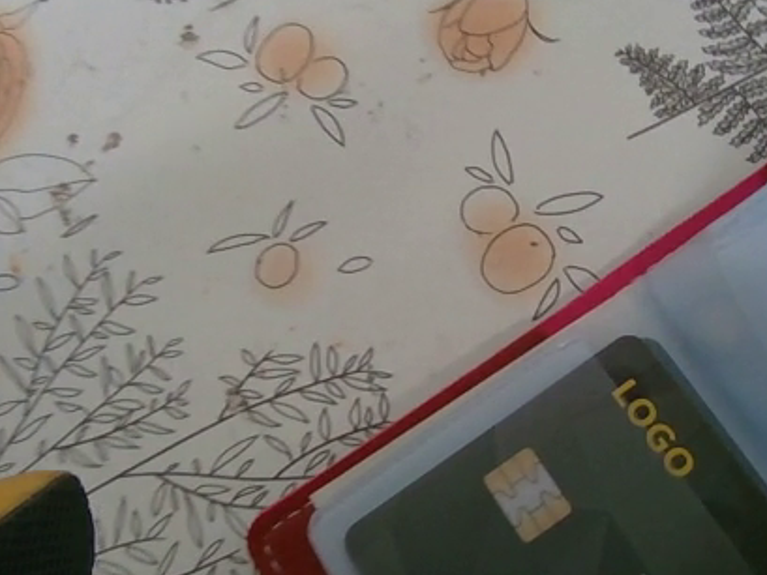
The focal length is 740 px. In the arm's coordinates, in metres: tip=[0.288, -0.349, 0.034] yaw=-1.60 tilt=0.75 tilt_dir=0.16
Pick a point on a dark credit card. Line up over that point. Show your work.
Dark credit card: pixel (584, 521)
Going straight down, the gripper lands at: (462, 496)
Gap right in the image ~ 0.017 m
Gap up in the image ~ -0.004 m
Image right, in the arm's axes = (cos(yaw), sin(yaw)) = (cos(-1.60), sin(-1.60)) = (-0.029, -1.000)
Image up, in the arm's axes = (-sin(yaw), cos(yaw)) = (1.000, -0.029)
Move = gap right * image right + gap up * image up = 0.017 * (-0.029, -1.000) + (-0.004) * (1.000, -0.029) = (-0.004, -0.017) m
New position = tip + move = (0.288, -0.349) + (-0.004, -0.017) = (0.284, -0.366) m
Length of the move = sqrt((-0.004)**2 + (-0.017)**2) = 0.017 m
Already lined up (within 0.02 m)? 0.017 < 0.02, so yes
